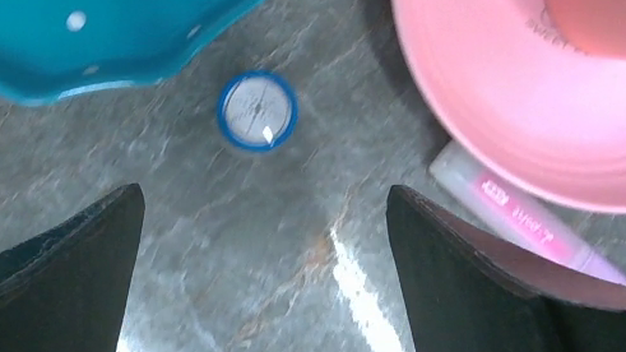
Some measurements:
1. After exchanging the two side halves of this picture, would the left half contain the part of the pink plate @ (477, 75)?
Yes.
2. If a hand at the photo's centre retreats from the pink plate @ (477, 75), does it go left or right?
Left.
